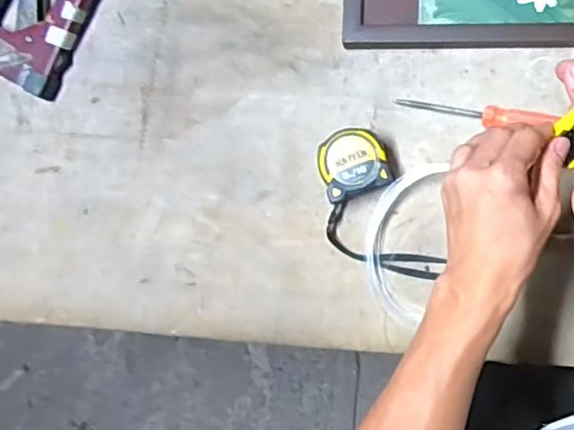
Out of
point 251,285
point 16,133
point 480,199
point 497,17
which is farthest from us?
point 16,133

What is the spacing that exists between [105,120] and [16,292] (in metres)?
0.21

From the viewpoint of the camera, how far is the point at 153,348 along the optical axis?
1.50 metres

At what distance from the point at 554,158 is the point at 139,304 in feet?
1.49

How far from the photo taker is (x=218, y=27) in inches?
26.82

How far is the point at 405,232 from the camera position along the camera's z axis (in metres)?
0.61

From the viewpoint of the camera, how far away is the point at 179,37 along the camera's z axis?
69.6cm

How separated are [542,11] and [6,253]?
0.63 m

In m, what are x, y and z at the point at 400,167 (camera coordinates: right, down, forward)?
(0.117, -0.049, 0.612)

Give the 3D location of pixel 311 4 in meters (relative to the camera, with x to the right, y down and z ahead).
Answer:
(0.028, -0.226, 0.652)

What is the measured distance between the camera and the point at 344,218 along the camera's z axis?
626mm

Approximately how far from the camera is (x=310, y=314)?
0.63m

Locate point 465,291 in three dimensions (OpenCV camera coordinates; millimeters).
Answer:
(113, 48, 376)

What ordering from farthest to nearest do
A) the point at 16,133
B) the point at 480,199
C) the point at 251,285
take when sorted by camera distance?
the point at 16,133
the point at 251,285
the point at 480,199

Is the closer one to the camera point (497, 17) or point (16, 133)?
point (497, 17)

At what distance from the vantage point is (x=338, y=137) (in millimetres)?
588

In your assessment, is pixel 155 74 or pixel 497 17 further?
pixel 155 74

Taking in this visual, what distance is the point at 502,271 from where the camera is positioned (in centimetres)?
36.9

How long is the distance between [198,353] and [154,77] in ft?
2.91

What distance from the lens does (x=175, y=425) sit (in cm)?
144.7

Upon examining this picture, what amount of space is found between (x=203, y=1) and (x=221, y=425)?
101.3 cm

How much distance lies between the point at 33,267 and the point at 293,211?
0.964 ft

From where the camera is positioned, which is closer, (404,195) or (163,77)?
(404,195)
